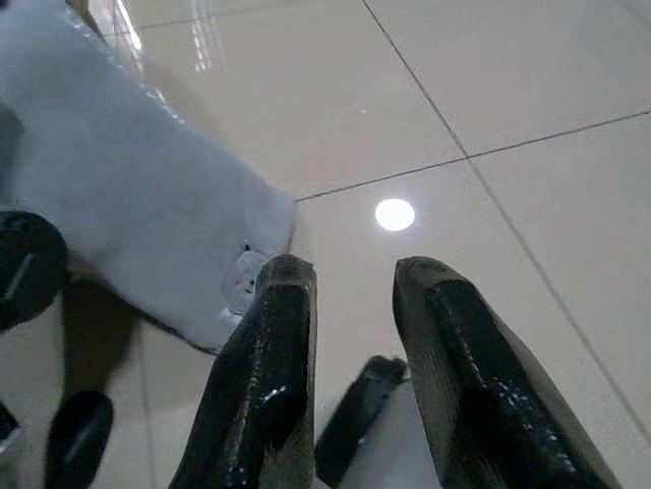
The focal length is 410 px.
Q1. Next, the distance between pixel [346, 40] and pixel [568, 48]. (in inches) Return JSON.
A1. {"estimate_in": 18.4}

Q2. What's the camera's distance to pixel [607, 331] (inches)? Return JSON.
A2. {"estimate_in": 22.7}

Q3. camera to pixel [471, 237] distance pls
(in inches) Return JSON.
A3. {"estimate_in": 25.4}

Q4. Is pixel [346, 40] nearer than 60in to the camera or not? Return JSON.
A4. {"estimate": true}

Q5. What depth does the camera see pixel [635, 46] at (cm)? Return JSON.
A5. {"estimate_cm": 87.3}

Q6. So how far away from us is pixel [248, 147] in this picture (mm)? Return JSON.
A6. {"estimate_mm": 709}

